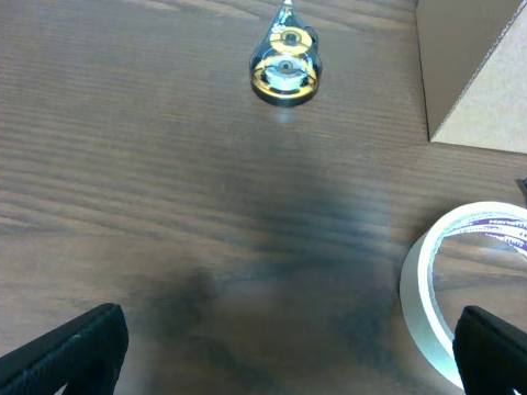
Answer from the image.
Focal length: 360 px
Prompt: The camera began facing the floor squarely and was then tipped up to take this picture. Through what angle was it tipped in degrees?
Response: 27

